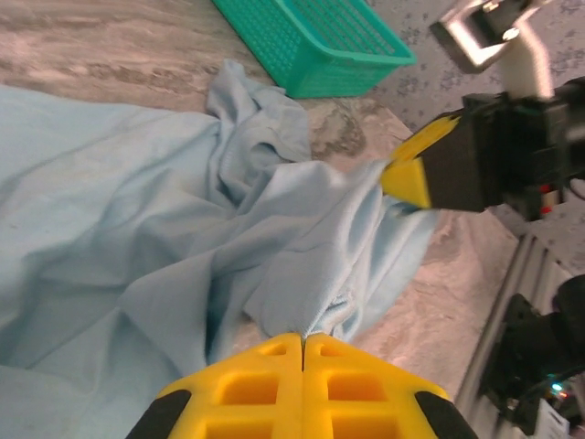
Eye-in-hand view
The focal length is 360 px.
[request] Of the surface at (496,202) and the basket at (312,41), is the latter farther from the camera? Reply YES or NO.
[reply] YES.
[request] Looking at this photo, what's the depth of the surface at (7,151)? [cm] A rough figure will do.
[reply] Around 28 cm.
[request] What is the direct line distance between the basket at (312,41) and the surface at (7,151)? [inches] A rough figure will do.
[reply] Around 13 in.
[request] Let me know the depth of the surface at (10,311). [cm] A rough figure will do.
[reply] Around 21 cm.
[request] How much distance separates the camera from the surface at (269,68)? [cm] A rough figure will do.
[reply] Around 53 cm.
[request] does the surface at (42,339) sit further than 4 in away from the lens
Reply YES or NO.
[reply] YES.
